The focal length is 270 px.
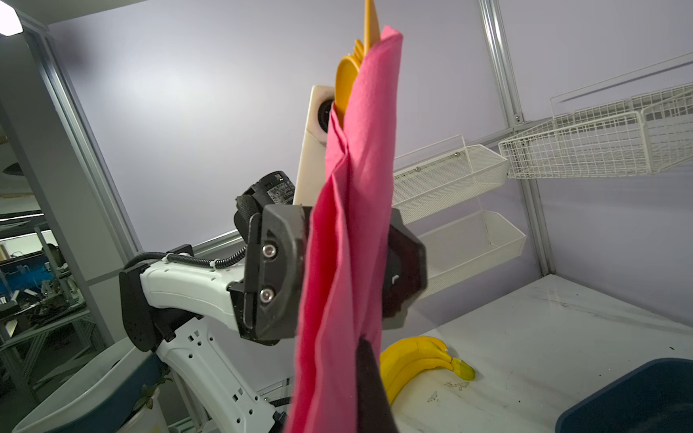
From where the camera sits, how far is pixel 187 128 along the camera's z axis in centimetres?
62.2

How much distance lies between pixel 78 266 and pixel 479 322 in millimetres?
1147

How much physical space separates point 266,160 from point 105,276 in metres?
0.633

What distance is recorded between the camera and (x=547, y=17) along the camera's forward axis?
22.04 inches

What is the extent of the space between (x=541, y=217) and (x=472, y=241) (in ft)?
0.761

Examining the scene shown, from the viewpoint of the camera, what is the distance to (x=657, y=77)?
1.395 ft

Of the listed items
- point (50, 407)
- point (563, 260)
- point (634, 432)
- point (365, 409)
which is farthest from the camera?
point (563, 260)

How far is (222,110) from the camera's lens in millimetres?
627

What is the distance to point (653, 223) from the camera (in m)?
0.512

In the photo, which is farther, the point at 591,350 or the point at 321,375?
the point at 591,350

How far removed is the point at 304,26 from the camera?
0.627 m

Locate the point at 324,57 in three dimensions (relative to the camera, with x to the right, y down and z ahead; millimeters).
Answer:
(-54, -368, 642)

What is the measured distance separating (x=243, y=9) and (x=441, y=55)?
1.643ft

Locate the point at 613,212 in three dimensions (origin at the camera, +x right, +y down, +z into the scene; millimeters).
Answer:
(581, -10, 576)

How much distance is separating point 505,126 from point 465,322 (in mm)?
512

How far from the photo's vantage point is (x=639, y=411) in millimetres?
382

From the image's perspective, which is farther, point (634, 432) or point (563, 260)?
point (563, 260)

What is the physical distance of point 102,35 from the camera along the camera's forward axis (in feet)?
1.885

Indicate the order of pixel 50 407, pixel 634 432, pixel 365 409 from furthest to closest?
pixel 50 407, pixel 634 432, pixel 365 409

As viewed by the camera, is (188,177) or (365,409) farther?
(188,177)

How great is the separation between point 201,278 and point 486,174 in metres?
0.562

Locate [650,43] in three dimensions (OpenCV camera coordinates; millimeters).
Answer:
(499, -267, 420)

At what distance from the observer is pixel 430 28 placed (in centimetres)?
66.9
